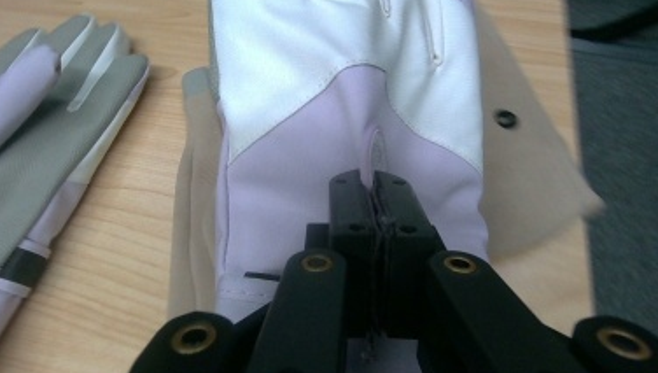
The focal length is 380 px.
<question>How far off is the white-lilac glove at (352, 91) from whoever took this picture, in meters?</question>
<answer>About 0.106 meters</answer>
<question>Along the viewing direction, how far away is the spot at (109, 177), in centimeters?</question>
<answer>About 23.5 centimeters</answer>
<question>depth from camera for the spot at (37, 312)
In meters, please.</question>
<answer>About 0.197 meters</answer>
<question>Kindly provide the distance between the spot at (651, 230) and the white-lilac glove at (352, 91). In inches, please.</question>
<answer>About 40.7 inches</answer>
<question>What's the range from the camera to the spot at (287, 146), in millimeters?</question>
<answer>About 105 millimeters</answer>
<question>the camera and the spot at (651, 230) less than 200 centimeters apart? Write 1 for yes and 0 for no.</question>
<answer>1</answer>
